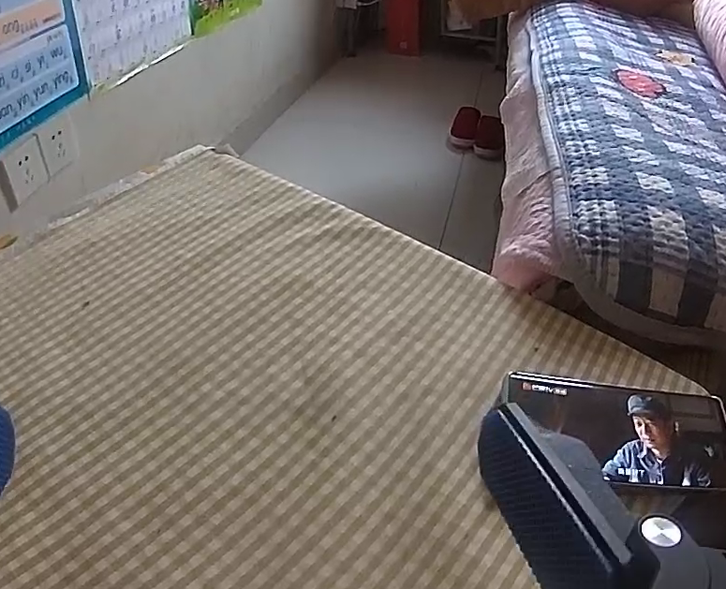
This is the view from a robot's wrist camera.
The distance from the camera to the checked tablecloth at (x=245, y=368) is 35.7 cm.
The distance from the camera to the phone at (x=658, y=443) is 30.7 cm.
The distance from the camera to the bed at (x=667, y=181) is 45.5 cm.
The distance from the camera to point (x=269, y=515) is 28.0 cm.
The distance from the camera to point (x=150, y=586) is 24.0 cm.
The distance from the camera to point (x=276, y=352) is 36.9 cm.
